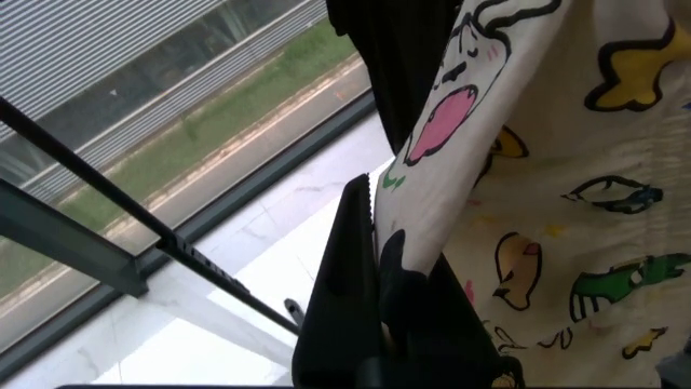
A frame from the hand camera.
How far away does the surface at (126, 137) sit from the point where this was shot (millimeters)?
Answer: Depth: 1061 millimetres.
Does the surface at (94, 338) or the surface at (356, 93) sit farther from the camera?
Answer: The surface at (356, 93), it's more distant.
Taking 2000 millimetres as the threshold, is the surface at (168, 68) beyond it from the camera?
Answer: No
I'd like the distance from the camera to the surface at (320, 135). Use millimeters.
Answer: About 1372 millimetres from the camera.
